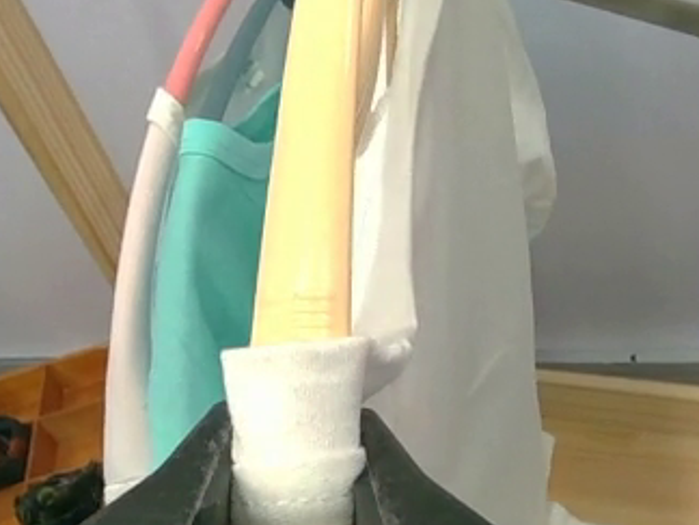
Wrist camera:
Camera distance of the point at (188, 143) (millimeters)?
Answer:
It's about 310 mm away.
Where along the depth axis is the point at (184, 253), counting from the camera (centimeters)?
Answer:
29.7 cm or so.
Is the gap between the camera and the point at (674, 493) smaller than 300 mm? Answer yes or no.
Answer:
No
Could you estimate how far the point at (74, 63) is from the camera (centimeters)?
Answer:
Maybe 74.2 cm.
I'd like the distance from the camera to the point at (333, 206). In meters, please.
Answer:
I'd estimate 0.126 m.
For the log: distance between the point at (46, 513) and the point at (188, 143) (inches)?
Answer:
~21.3 in
